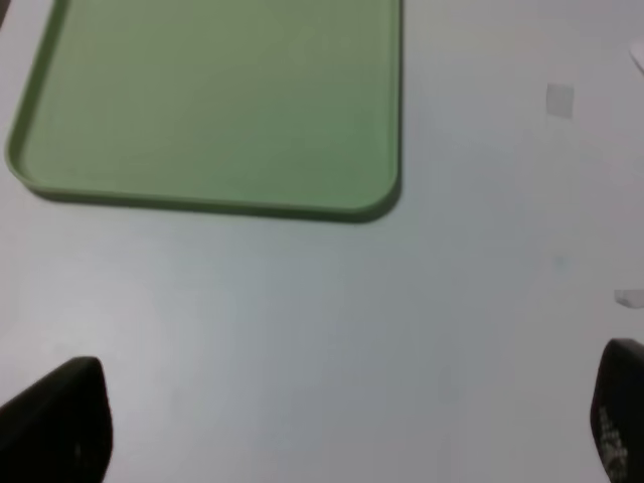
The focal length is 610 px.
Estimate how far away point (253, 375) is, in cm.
35.0
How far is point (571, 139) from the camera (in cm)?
41.8
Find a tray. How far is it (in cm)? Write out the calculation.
Pixel: (239, 106)
Edges: (20, 107), (398, 110)
Apparent span = √((398 − 20)² + (110 − 107)²) = 378 px
True span ≈ 25.4 cm
Depth = focal length × true span ÷ apparent span = 610 × 25.4 ÷ 378 = 41.0 cm
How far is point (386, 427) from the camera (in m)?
0.341
